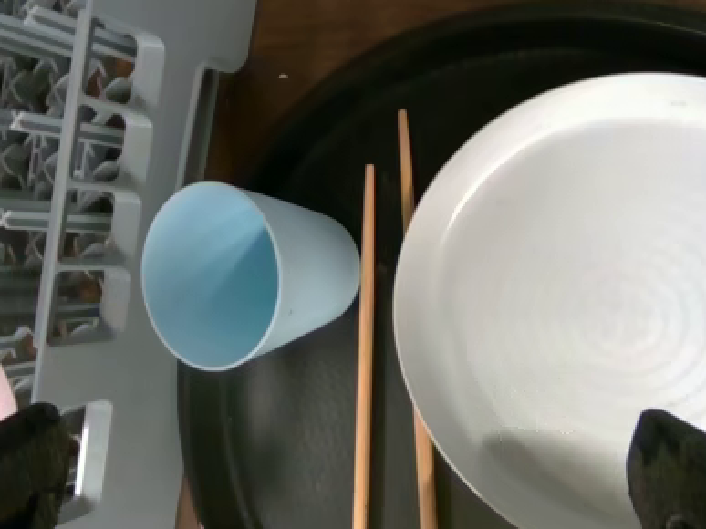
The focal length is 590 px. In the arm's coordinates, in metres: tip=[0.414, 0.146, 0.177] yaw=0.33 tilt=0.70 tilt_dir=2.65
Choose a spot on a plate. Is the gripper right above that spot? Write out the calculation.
Plate: pixel (668, 256)
Going straight down, the gripper lands at: (558, 328)
Offset right in the image ≈ 0.043 m
Offset up in the image ≈ 0.031 m
Image right, in the arm's axes = (cos(yaw), sin(yaw)) = (cos(0.33), sin(0.33)) = (0.946, 0.324)
Image up, in the arm's axes = (-sin(yaw), cos(yaw)) = (-0.324, 0.946)
Move = offset right * image right + offset up * image up = 0.043 * (0.946, 0.324) + 0.031 * (-0.324, 0.946) = (0.031, 0.043) m
Goal = tip + move = (0.414, 0.146) + (0.031, 0.043) = (0.445, 0.189) m
Length of the move = sqrt(0.031^2 + 0.043^2) = 0.053 m
Lined up (within 0.02 m)? 0.053 >= 0.02, so no
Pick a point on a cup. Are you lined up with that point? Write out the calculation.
Cup: pixel (250, 259)
Going straight down, the gripper lands at: (558, 328)
Offset right in the image ≈ -0.138 m
Offset up in the image ≈ 0.028 m
Image right, in the arm's axes = (cos(yaw), sin(yaw)) = (cos(0.33), sin(0.33)) = (0.946, 0.324)
Image up, in the arm's axes = (-sin(yaw), cos(yaw)) = (-0.324, 0.946)
Move = offset right * image right + offset up * image up = -0.138 * (0.946, 0.324) + 0.028 * (-0.324, 0.946) = (-0.140, -0.018) m
Goal = tip + move = (0.414, 0.146) + (-0.140, -0.018) = (0.274, 0.128) m
Length of the move = sqrt((-0.140)^2 + (-0.018)^2) = 0.141 m
Lined up (within 0.02 m)? 0.141 >= 0.02, so no
